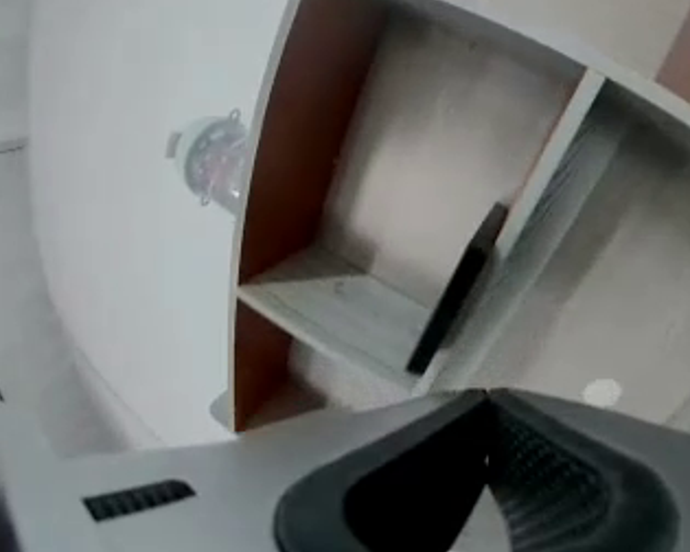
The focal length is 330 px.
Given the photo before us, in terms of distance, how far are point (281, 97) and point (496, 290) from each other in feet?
0.944

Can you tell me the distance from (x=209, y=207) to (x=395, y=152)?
0.352m

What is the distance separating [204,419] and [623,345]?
107.0cm

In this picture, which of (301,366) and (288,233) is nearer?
(288,233)

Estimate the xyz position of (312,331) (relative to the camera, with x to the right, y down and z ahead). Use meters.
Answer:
(-0.033, 0.054, 0.341)

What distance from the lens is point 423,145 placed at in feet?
1.066

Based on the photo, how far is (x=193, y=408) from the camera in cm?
100.6

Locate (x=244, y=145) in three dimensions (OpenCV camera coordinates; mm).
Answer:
(-111, -132, 350)

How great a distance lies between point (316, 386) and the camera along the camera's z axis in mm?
598

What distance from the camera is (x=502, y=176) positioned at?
29.1 centimetres

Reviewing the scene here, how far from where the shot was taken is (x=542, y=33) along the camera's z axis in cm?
13.0

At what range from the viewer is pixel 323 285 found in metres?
0.397

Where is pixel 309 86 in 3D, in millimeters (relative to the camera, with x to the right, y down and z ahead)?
(-40, -164, 278)

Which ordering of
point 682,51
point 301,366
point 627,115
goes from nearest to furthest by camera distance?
point 682,51 < point 627,115 < point 301,366

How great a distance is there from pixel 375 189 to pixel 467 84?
0.513 feet

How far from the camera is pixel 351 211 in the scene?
408 mm

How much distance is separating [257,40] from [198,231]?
1.091ft

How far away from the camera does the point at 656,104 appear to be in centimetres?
10.9

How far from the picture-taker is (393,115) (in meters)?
0.330

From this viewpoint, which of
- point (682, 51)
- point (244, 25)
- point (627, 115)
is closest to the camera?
point (682, 51)

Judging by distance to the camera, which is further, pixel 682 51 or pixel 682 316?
pixel 682 316

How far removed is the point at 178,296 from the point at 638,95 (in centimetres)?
82.5

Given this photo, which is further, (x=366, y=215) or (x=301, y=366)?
(x=301, y=366)
